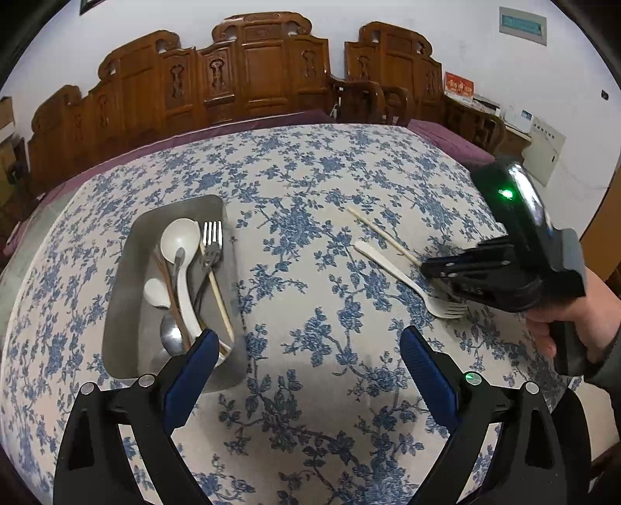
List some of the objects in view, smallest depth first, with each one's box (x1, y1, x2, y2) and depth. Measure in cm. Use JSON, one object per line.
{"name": "gray metal tray", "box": [102, 195, 247, 392], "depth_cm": 17.4}
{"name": "silver metal spoon", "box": [160, 311, 186, 356], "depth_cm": 18.6}
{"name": "white ladle", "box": [144, 278, 171, 309], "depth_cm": 21.1}
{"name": "silver metal spoon", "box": [172, 247, 185, 306], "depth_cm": 24.8}
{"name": "wooden chopstick", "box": [153, 251, 191, 351], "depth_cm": 25.0}
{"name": "white ladle", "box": [160, 218, 201, 339], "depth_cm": 25.9}
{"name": "silver metal fork", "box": [203, 221, 223, 269], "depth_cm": 26.7}

